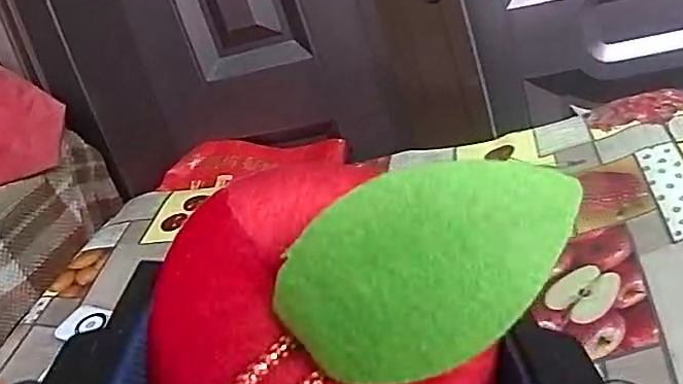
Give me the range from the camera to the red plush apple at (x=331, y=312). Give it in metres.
0.08 metres.
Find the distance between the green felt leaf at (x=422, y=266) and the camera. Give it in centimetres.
8 centimetres.
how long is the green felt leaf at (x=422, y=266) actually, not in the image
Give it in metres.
0.04 metres.
